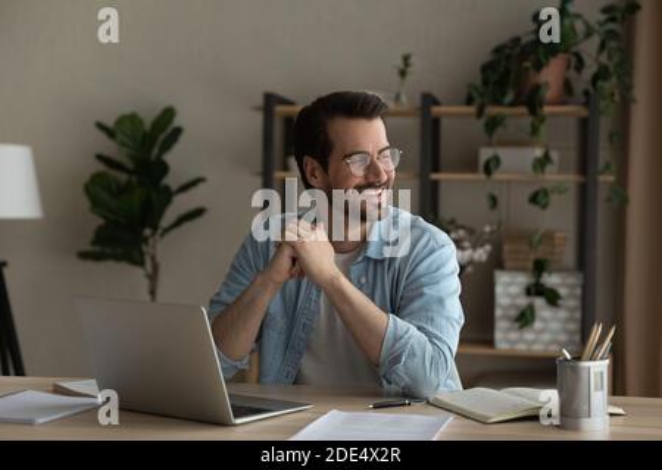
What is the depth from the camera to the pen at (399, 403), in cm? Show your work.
Edges: (368, 406), (423, 400)
Real size parallel to the image plane ≈ 9.4 cm
Apparent size = √((423 - 368)² + (406 - 400)²) = 55 px
Focal length ≈ 1640 px
Depth = focal length × real size / apparent size = 1640 × 9.4 / 55 = 280.3 cm
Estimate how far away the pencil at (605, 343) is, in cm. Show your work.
Edges: (616, 325), (593, 359)
Real size parallel to the image plane ≈ 6.4 cm
Apparent size = √((616 - 593)² + (359 - 325)²) = 41 px
Depth = focal length × real size / apparent size = 1640 × 6.4 / 41 = 256.0 cm
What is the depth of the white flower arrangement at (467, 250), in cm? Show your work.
Edges: (438, 226), (496, 226)
Real size parallel to the image plane ≈ 17.6 cm
Apparent size = 496 - 438 = 58 px
Depth = focal length × real size / apparent size = 1640 × 17.6 / 58 = 497.7 cm
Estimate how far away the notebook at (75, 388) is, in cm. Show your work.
Edges: (52, 388), (98, 388)
Real size parallel to the image plane ≈ 8.1 cm
Apparent size = 98 - 52 = 46 px
Depth = focal length × real size / apparent size = 1640 × 8.1 / 46 = 288.8 cm
